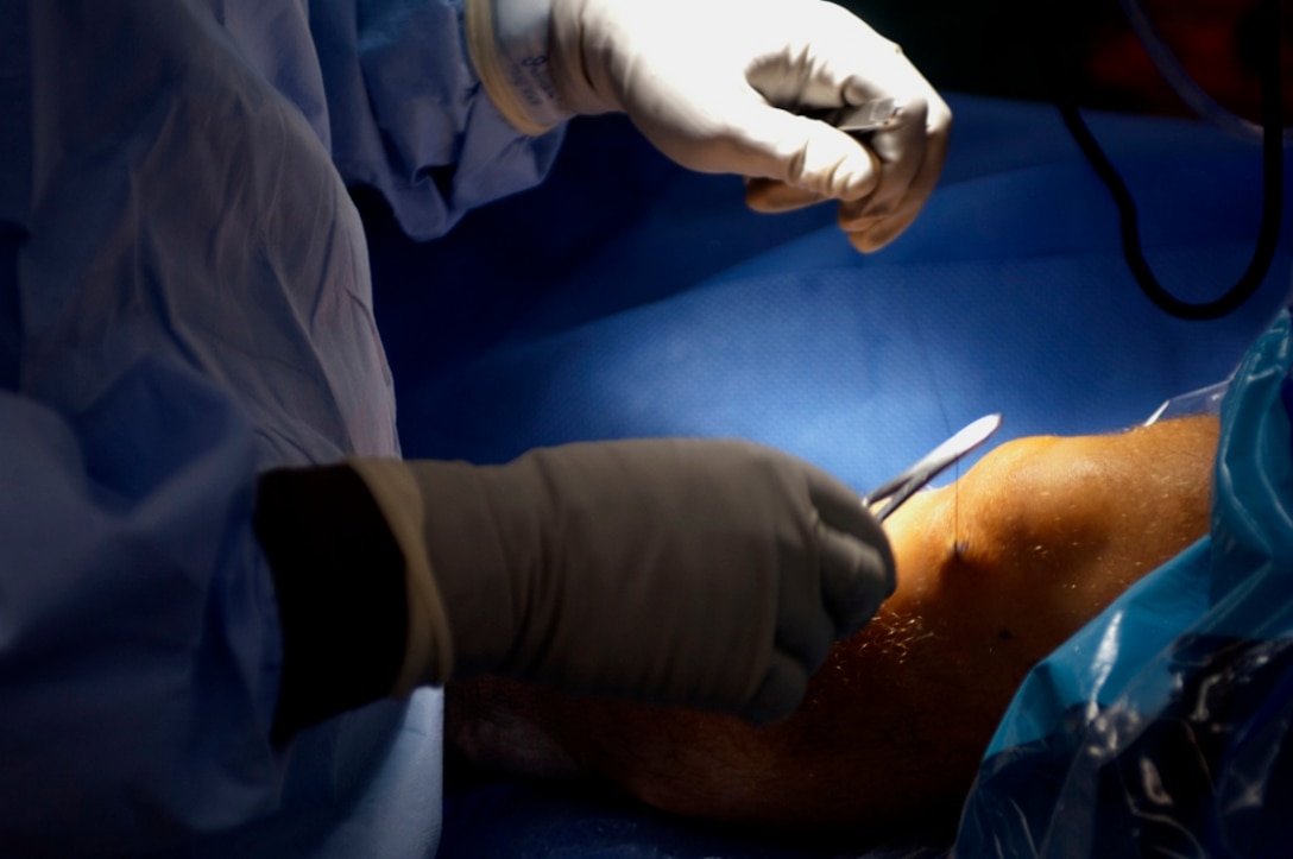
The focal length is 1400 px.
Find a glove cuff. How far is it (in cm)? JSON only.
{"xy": [416, 575], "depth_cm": 54.8}
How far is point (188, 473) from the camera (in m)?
0.514
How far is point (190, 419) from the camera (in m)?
0.535
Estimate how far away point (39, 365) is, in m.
0.569
